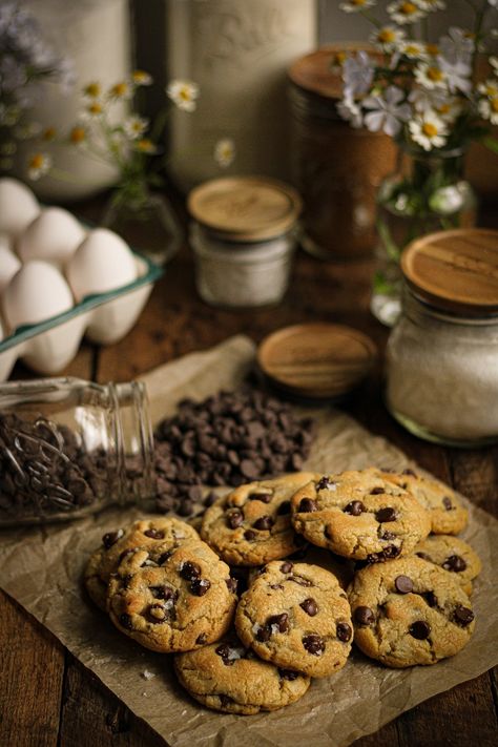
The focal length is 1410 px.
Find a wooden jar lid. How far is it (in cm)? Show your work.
Pixel: (316, 359)
Edge pixels: (257, 359), (375, 357)
Apparent size = sqrt((375 - 257)**2 + (359 - 357)**2) = 118 px
Real size ~ 8.1 cm
Depth = focal length * real size / apparent size = 1410 * 8.1 / 118 = 96.8 cm
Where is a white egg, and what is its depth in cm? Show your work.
Pixel: (100, 264)
Edge pixels: (71, 288), (126, 244)
Apparent size = sqrt((126 - 71)**2 + (288 - 244)**2) = 70 px
Real size ~ 4.7 cm
Depth = focal length * real size / apparent size = 1410 * 4.7 / 70 = 94.7 cm
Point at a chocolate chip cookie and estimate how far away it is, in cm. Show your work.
Pixel: (359, 516)
Edge pixels: (291, 502), (429, 528)
Apparent size = sqrt((429 - 291)**2 + (528 - 502)**2) = 140 px
Real size ~ 7.9 cm
Depth = focal length * real size / apparent size = 1410 * 7.9 / 140 = 79.6 cm
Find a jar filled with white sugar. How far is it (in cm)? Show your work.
Pixel: (243, 240)
Edge pixels: (240, 306), (247, 177)
Apparent size = sqrt((247 - 240)**2 + (306 - 177)**2) = 129 px
Real size ~ 9.4 cm
Depth = focal length * real size / apparent size = 1410 * 9.4 / 129 = 102.7 cm
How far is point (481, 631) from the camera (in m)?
0.79
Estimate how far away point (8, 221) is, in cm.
100.3
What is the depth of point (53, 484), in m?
0.84
